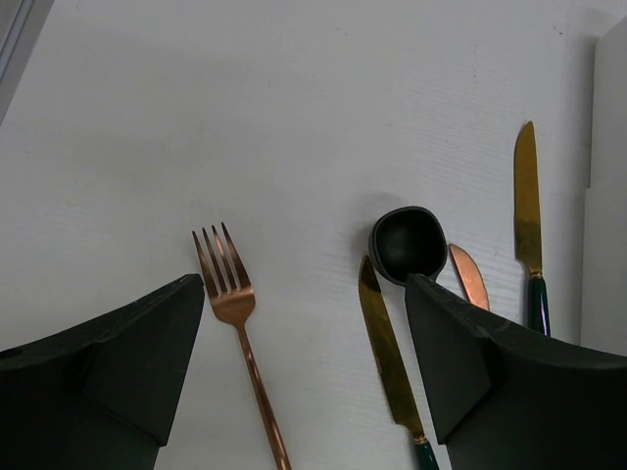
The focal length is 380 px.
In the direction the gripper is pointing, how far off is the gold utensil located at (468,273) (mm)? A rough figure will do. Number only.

61

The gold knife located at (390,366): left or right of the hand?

right

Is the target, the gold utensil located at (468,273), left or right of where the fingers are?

right

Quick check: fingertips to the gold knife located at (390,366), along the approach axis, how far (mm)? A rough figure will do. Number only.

7

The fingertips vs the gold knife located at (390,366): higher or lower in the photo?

higher

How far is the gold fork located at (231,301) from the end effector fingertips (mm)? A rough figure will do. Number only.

100

